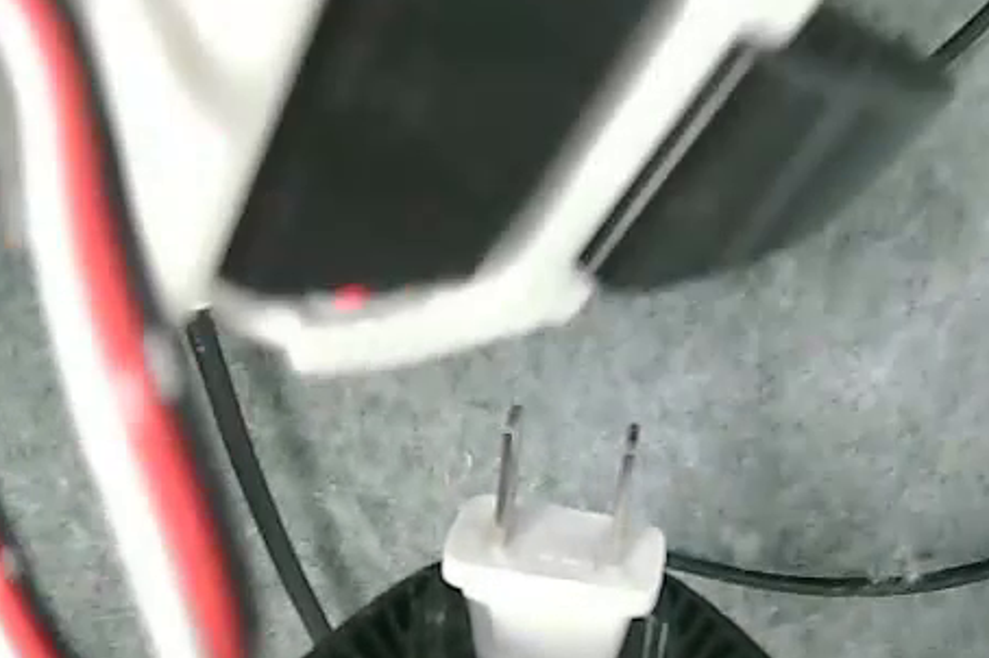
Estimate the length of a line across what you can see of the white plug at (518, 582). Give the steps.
Physical size ≈ 2.4 cm
Opposite edges: (445, 545), (623, 636)
Size in the image = √((623 - 445)² + (636 - 545)²) = 200 px
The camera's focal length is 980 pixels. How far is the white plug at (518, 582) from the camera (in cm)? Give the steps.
Depth = focal length · physical size / size in the image = 980 · 2.4 / 200 = 11.8 cm
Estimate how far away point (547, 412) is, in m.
0.208
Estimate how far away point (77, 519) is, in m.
0.212
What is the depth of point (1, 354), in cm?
19.7
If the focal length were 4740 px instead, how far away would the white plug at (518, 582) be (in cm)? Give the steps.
Depth = focal length · physical size / size in the image = 4740 · 2.4 / 200 = 56.9 cm
